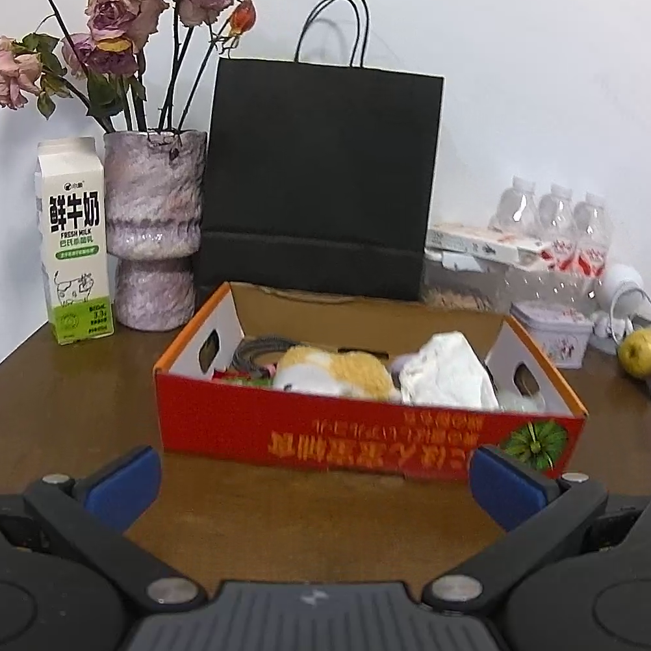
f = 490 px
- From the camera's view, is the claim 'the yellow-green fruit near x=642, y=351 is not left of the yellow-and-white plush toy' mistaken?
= no
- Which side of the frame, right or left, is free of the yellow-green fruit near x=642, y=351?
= left
